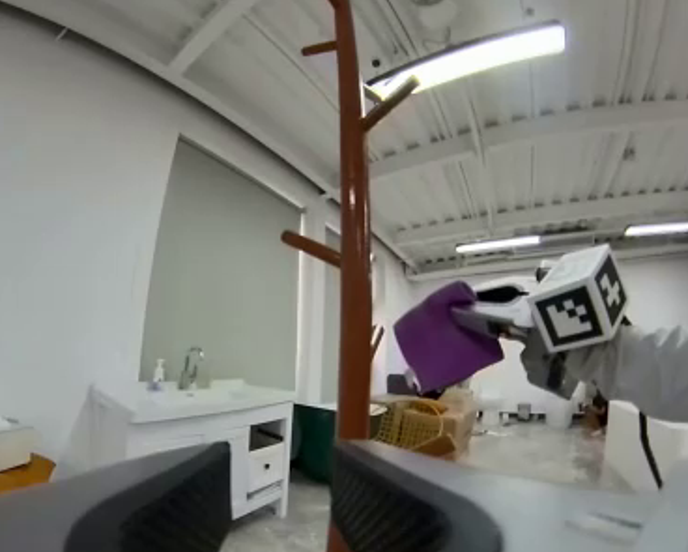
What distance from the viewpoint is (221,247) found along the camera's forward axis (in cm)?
181.1

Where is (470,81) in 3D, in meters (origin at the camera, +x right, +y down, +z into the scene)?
(0.915, -1.348, 1.769)

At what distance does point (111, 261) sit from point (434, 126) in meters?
2.483

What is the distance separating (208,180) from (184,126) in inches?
16.23

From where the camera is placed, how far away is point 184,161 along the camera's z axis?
161.8cm

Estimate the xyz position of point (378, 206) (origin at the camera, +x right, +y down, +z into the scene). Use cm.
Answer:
(43.2, -84.8, 349.3)

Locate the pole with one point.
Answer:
(350, 281)

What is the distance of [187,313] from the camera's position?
4.888ft

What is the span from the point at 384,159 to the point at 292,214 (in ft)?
3.257

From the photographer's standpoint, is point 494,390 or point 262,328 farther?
point 494,390

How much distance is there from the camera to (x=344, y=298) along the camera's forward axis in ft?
0.915

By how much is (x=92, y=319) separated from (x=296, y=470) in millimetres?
1842

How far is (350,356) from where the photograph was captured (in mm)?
261

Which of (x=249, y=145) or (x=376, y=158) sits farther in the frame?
(x=376, y=158)

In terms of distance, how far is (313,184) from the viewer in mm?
2936

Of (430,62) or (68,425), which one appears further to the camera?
(430,62)

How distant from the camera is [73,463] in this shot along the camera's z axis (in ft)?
2.421

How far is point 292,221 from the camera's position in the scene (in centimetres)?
262.2
